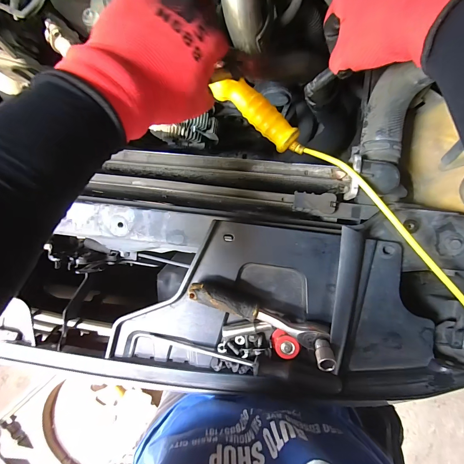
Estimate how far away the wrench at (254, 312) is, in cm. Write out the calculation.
Edges: (188, 296), (335, 356)
True size across the line of sight ≈ 18.8 cm
Apparent size = √((335 - 188)² + (356 - 296)²) = 159 px
Focal length ≈ 280 px
Distance = focal length × true size / apparent size = 280 × 18.8 / 159 = 33.1 cm
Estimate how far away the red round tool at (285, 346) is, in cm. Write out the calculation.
Edges: (271, 334), (299, 352)
True size across the line of sight ≈ 4.1 cm
Apparent size = √((299 - 271)² + (352 - 334)²) = 33 px
Distance = focal length × true size / apparent size = 280 × 4.1 / 33 = 34.8 cm
